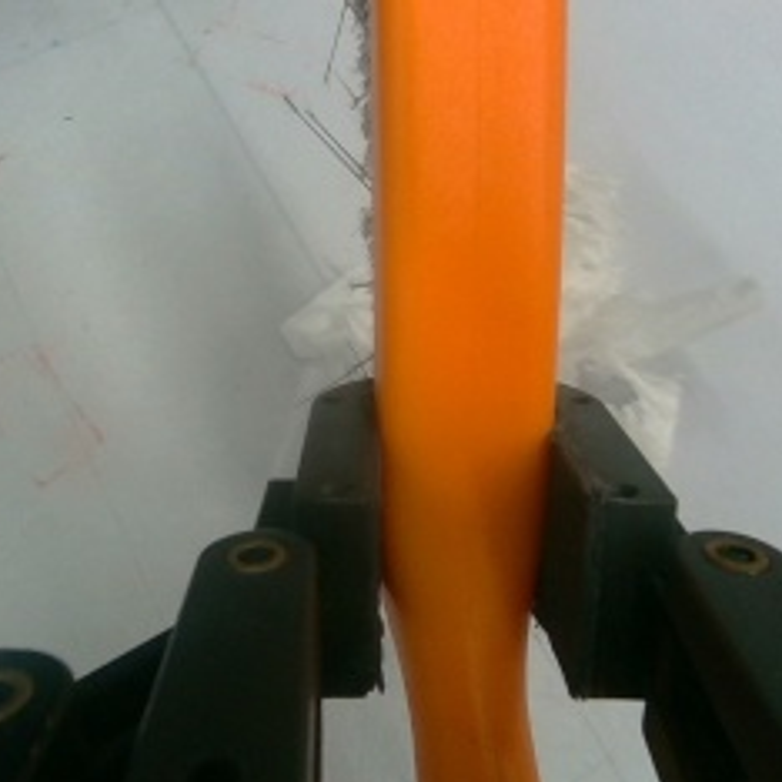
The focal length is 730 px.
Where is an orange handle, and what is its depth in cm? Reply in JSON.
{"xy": [469, 58], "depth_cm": 8.0}
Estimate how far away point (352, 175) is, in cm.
25.7
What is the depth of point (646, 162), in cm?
25.9
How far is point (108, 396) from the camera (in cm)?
22.9
